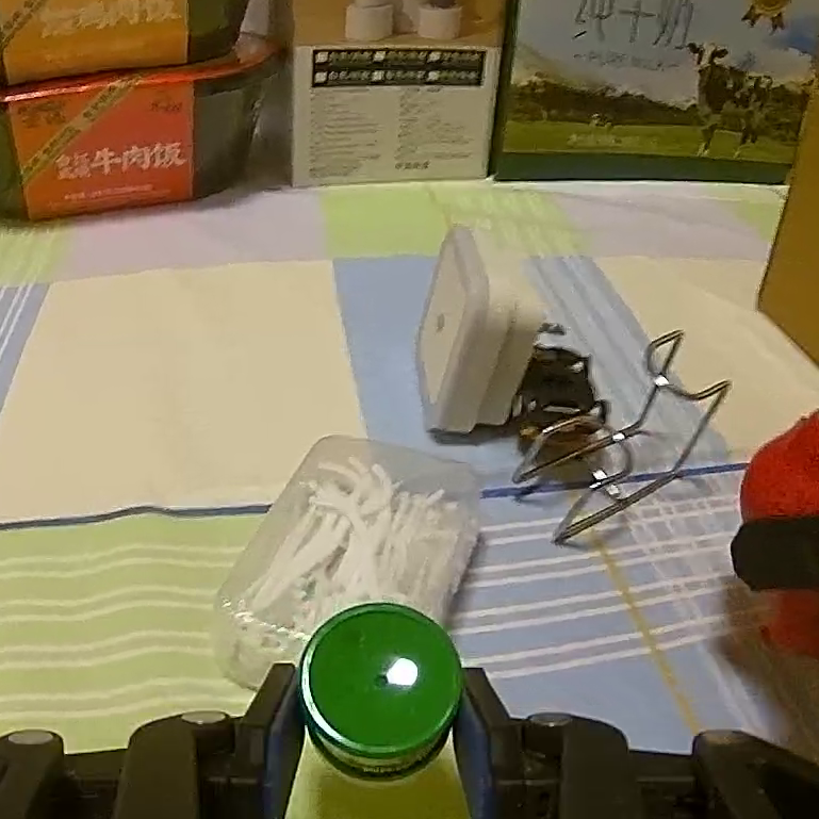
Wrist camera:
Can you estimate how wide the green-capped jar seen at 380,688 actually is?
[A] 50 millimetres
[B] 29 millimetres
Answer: B
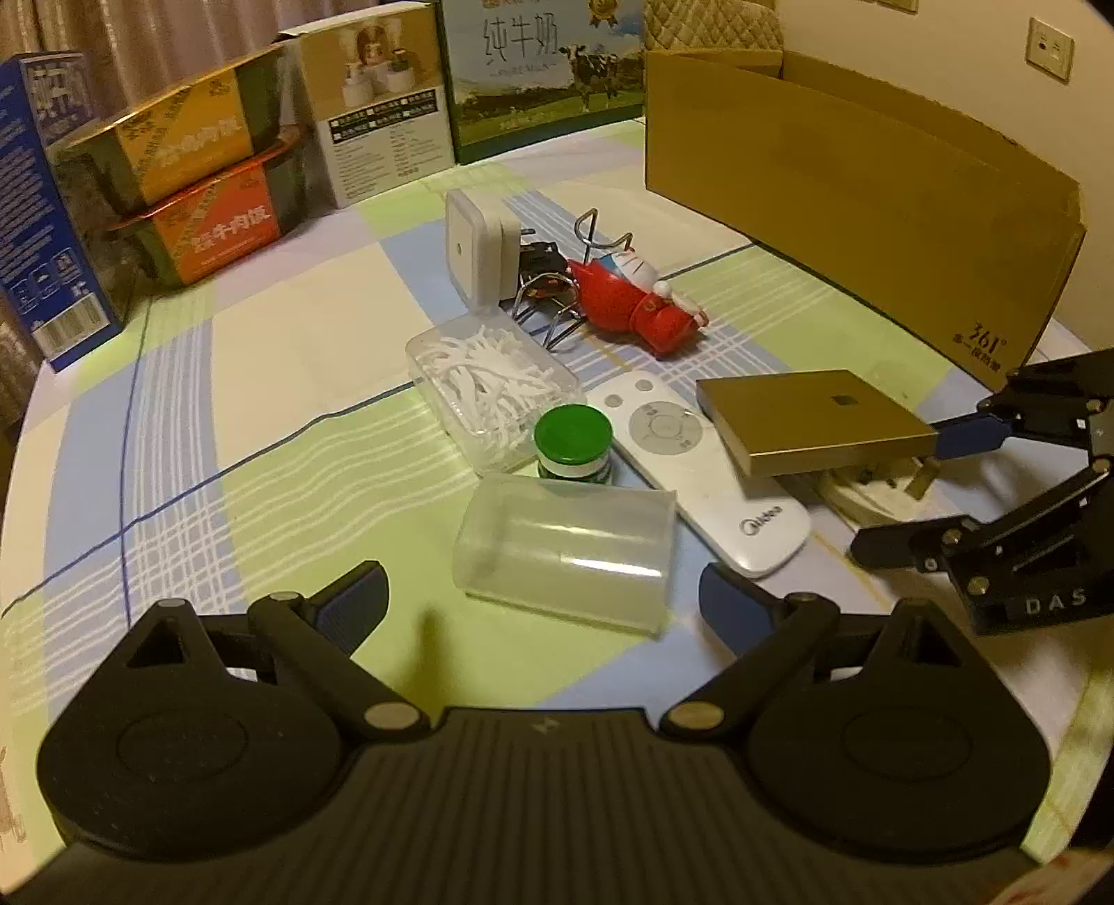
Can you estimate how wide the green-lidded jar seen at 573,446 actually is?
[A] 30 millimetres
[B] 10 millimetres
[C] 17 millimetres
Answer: A
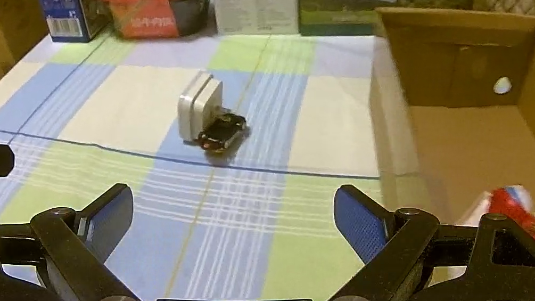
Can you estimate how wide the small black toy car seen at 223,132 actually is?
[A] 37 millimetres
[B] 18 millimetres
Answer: A
